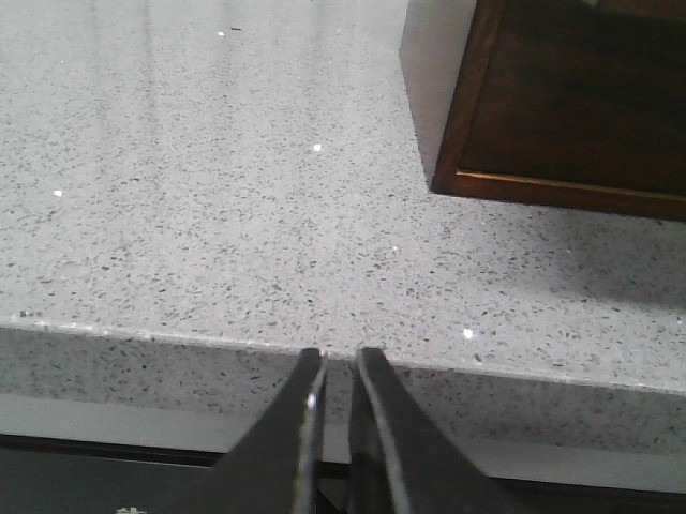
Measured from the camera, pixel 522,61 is 23.7 centimeters away.
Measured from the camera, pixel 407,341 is 19.3 centimeters away.
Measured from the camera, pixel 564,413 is 19.1 centimeters away.
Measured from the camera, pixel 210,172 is 27.3 centimeters away.
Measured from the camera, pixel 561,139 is 25.8 centimeters away.
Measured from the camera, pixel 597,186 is 27.2 centimeters away.
